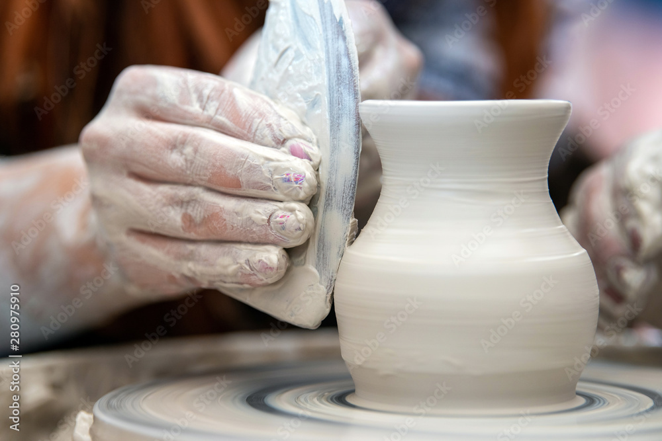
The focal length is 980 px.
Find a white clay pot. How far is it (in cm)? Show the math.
Location: (465, 266)
Endpoints: (465, 102), (465, 412)
Size in the image = 412 - 102 = 310 px
Physical size ≈ 11.5 cm
Distance from the camera = focal length · physical size / size in the image = 980 · 11.5 / 310 = 36.4 cm
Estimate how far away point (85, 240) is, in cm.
51.7
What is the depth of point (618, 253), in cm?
51.9
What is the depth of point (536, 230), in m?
0.368
